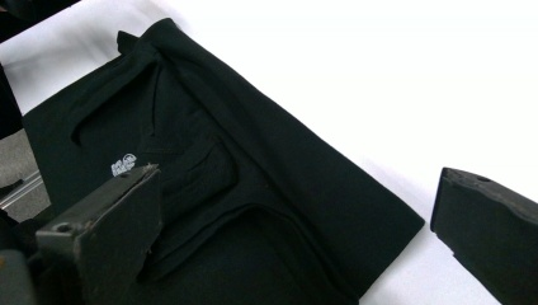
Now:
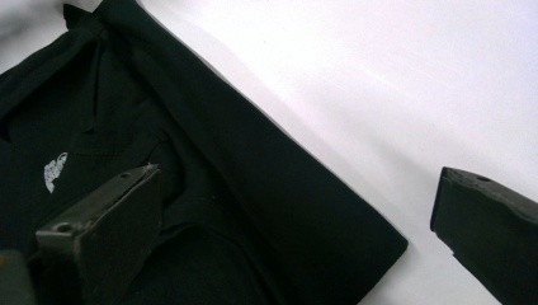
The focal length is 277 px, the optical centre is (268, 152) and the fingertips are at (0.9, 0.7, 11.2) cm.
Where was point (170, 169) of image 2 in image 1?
[227, 164]
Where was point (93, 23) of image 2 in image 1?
[148, 47]
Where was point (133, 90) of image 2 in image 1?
[188, 102]
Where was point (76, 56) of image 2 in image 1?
[139, 74]
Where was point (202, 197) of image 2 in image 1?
[258, 185]
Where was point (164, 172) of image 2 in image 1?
[223, 166]
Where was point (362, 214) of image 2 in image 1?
[386, 199]
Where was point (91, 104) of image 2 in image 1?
[151, 114]
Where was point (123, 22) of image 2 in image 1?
[172, 46]
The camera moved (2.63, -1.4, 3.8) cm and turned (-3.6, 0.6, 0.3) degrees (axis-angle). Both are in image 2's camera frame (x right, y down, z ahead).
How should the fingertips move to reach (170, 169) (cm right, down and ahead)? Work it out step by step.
Match in image 1: (227, 164)
Lens distortion: small
Corrected for the turn = (227, 164) rotated by (3.6, -0.6, -0.3) degrees = (224, 147)
Disparity in x = 224 - 170 = 54 px
Pixels from centre = 224 - 268 = -44 px
Depth = (focal length * move right - pixels from centre * move ahead) / disparity = (277 * 2.63 - (-44) * 3.8) / 54 = (728.51 - (-167.2)) / 54 = 895.71 / 54 = 16.6 cm
Right of the camera = (x - centre x) * depth / focal length = (170 - 268) * 16.6 / 277 = -5.9 cm
Down from the camera = (y - centre y) * depth / focal length = (169 - 152) * 16.6 / 277 = 1.0 cm
From the fingertips = (right, down, depth) - fingertips = (-5.9, 1.0, 16.6) - (0.9, 0.7, 11.2) = (-6.8, 0.3, 5.4) cm
Is that point where the fingertips would close? no
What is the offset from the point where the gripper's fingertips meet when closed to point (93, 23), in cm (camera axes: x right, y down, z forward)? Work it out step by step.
Match in image 1: (148, 47)
Lens distortion: small
Corrected for the turn = (148, 47) rotated by (3.6, -0.6, -0.3) degrees = (141, 27)
Disparity in x = 141 - 93 = 48 px
Pixels from centre = 141 - 268 = -127 px
Depth = (focal length * move right - pixels from centre * move ahead) / disparity = (277 * 2.63 - (-127) * 3.8) / 48 = (728.51 - (-482.6)) / 48 = 1211.11 / 48 = 25.2 cm
Right of the camera ~ -16.2 cm
Down from the camera ~ -11.9 cm
From the fingertips = (right, down, depth) - fingertips = (-16.2, -11.9, 25.2) - (0.9, 0.7, 11.2) = (-17.1, -12.6, 14.0) cm
Is that point where the fingertips would close? no
